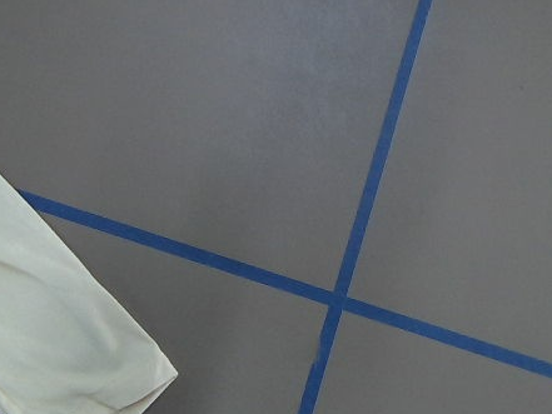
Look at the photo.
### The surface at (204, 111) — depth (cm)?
The distance between the lens and the surface at (204, 111) is 43.5 centimetres.

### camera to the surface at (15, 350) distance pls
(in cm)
By my estimate, the surface at (15, 350) is 38.4 centimetres from the camera.

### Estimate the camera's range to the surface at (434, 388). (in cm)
The surface at (434, 388) lies at roughly 40.4 centimetres from the camera.

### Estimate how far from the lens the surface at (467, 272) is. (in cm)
The camera sees the surface at (467, 272) at a depth of 42.5 centimetres.

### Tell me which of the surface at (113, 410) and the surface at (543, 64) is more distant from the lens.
When the surface at (113, 410) and the surface at (543, 64) are compared by camera distance, the farther is the surface at (543, 64).

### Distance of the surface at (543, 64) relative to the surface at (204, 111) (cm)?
Measured in 3D, the distance from the surface at (204, 111) to the surface at (543, 64) is 27.3 centimetres.

